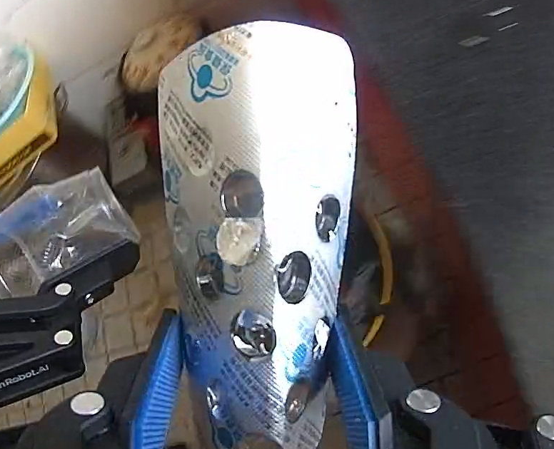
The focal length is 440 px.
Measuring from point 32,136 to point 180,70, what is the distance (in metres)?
0.88

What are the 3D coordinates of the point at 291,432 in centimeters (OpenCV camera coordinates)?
(0.4, 5.5, 10.6)

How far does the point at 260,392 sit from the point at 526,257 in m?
0.13

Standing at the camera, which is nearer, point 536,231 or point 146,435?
point 146,435

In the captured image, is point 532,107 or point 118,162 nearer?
point 532,107

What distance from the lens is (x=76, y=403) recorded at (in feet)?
0.24

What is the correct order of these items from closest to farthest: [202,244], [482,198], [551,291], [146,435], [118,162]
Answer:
1. [146,435]
2. [202,244]
3. [551,291]
4. [482,198]
5. [118,162]

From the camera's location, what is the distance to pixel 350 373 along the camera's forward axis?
3.61 inches

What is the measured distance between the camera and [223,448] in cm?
11.1

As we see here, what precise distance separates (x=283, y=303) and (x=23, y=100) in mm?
881

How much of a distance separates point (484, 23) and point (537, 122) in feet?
0.23

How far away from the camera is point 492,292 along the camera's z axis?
16.9 centimetres

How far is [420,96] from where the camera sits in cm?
21.0

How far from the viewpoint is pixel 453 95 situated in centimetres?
20.4

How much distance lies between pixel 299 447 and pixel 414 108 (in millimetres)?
168

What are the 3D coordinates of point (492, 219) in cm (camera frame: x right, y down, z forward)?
(9.6, -0.2, 17.8)

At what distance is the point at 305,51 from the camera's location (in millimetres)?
85

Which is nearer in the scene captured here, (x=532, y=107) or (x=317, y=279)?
(x=317, y=279)

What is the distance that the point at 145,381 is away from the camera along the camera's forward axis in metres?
0.09

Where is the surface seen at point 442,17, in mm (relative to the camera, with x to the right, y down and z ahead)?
(97, -119, 221)

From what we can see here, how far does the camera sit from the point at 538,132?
18.2 centimetres

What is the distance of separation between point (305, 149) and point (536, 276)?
0.443 feet

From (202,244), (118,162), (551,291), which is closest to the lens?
(202,244)
